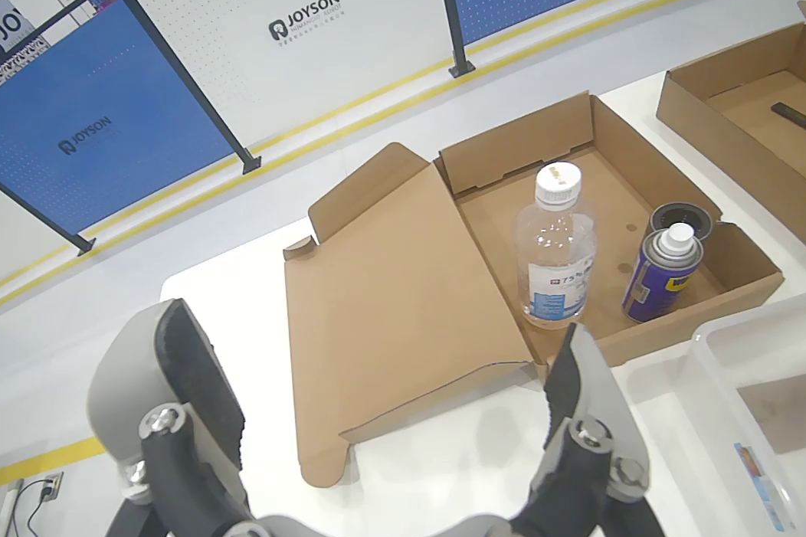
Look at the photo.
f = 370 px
The spray can at (671, 253) is approximately 4 cm in width.
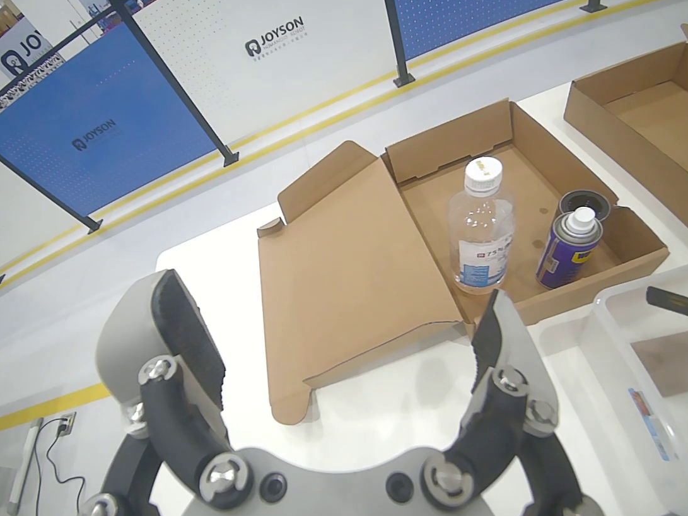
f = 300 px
The bottle at (481, 211) is approximately 6 cm in width.
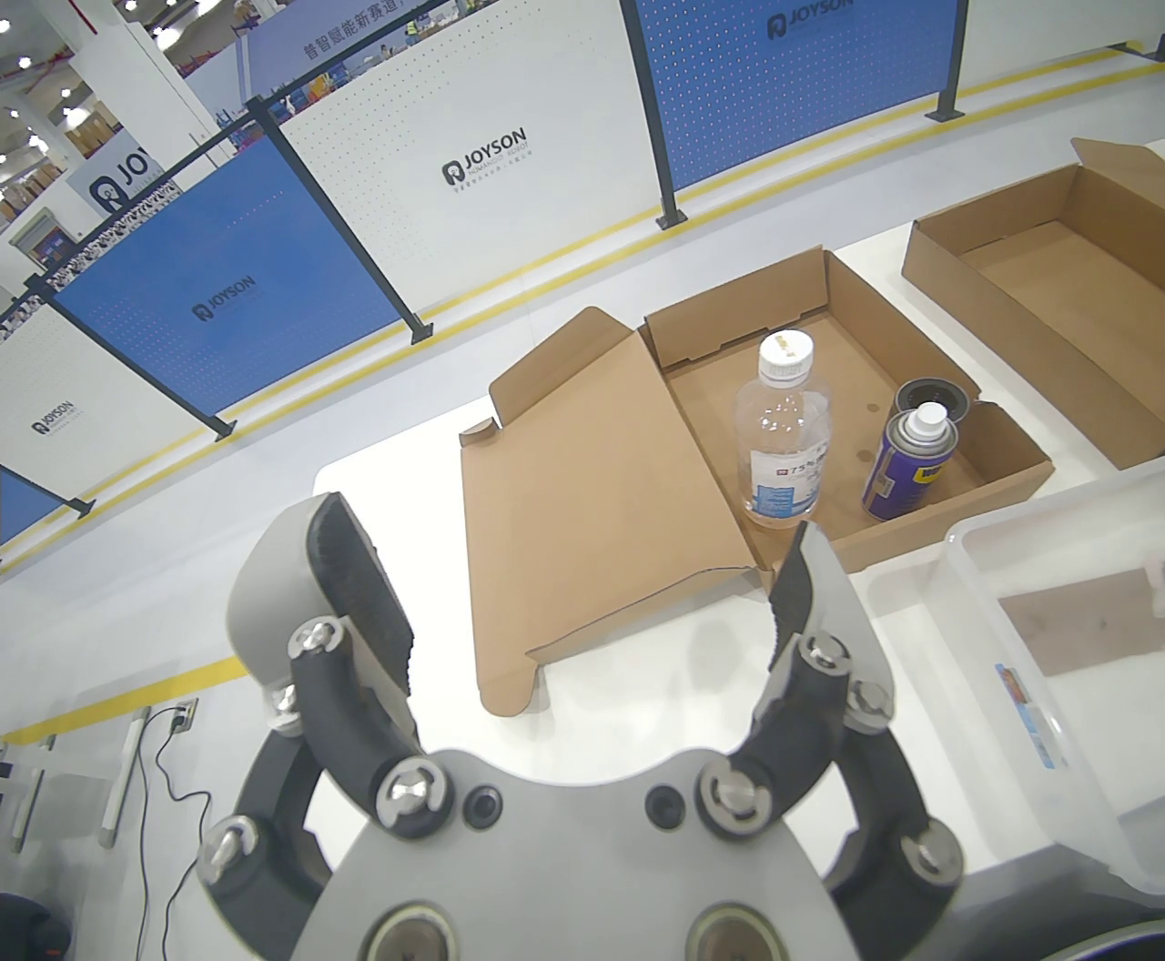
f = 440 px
The blue spray can at (920, 439) is approximately 4 cm in width.
